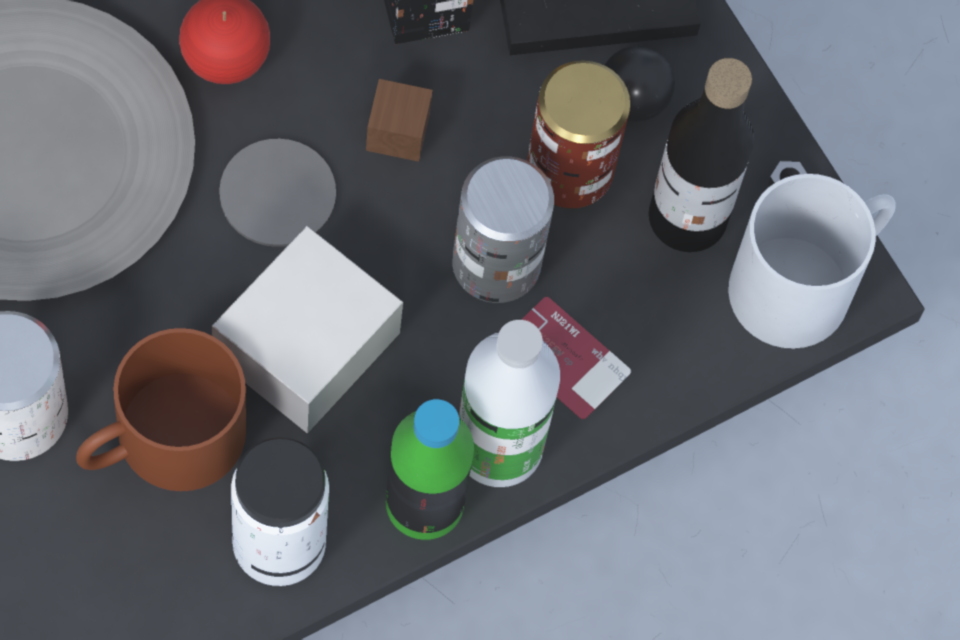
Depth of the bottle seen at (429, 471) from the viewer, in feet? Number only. 7.1
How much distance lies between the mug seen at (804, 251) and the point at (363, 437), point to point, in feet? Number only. 1.2
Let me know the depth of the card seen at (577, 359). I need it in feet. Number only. 7.7
